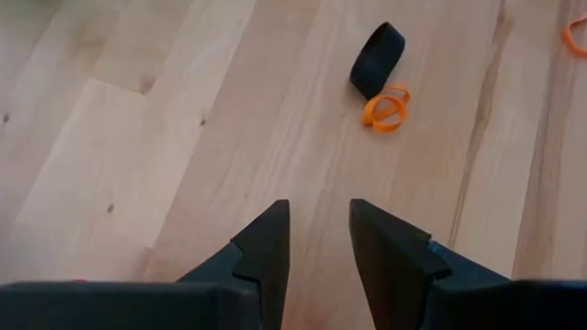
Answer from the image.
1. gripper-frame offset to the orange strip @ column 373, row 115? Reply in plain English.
5.0 cm to the right, 0.8 cm up and 13.4 cm forward to reach the orange strip @ column 373, row 115.
